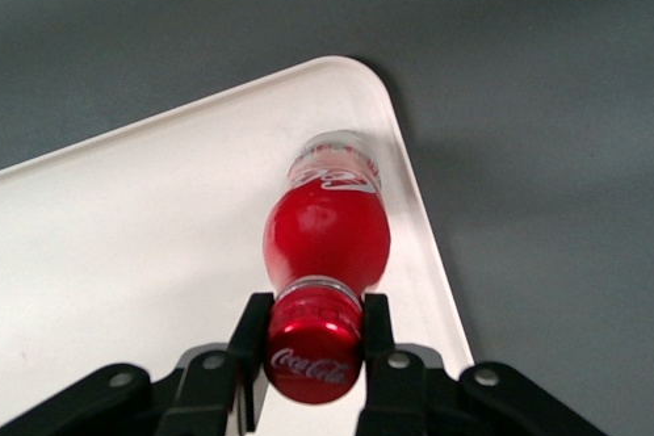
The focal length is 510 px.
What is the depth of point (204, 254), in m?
0.33
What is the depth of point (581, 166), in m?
0.29
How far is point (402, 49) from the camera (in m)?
0.30
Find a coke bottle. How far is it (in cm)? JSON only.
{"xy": [327, 230], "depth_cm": 16.4}
